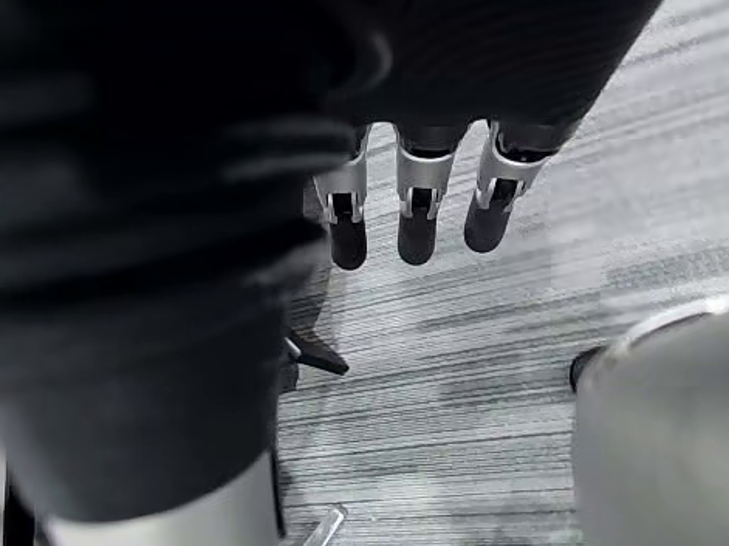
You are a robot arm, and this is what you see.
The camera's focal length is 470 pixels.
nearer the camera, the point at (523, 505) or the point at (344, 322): point at (523, 505)
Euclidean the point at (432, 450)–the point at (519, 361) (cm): 15.2
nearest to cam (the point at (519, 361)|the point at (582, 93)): point at (582, 93)
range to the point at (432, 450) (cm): 56.2
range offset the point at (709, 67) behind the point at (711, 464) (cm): 36.1
